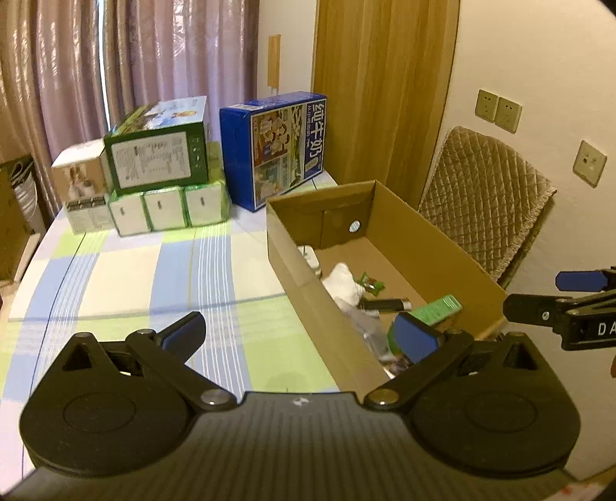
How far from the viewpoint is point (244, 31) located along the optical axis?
112.6 centimetres

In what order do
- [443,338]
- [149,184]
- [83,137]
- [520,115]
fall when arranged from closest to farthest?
[443,338] → [149,184] → [520,115] → [83,137]

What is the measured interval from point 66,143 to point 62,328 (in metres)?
1.375

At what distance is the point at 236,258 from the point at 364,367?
0.334 m

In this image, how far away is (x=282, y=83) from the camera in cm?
92.6

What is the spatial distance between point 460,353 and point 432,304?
0.334 meters

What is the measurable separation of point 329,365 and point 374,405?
31.7 cm

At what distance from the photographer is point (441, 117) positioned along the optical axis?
34.07 inches

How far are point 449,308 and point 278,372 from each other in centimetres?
25.7

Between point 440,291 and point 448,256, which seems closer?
point 448,256

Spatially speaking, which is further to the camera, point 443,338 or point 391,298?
point 391,298

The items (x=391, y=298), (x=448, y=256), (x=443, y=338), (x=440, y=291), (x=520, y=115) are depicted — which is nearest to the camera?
(x=443, y=338)

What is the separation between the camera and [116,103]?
1.115 meters

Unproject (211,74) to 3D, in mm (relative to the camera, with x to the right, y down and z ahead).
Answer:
(-461, -882, 1253)

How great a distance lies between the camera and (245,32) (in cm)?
113.1

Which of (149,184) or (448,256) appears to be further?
(149,184)

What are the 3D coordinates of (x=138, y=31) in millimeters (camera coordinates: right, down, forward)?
(-787, -1037, 940)

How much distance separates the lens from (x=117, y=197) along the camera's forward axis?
49.3 cm

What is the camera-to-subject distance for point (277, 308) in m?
0.441

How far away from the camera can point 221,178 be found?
1.869 feet

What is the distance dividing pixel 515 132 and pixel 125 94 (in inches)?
64.29

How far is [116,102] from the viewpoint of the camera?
1112 mm

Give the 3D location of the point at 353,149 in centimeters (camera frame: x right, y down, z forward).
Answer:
(16.4, -29.4, 84.6)
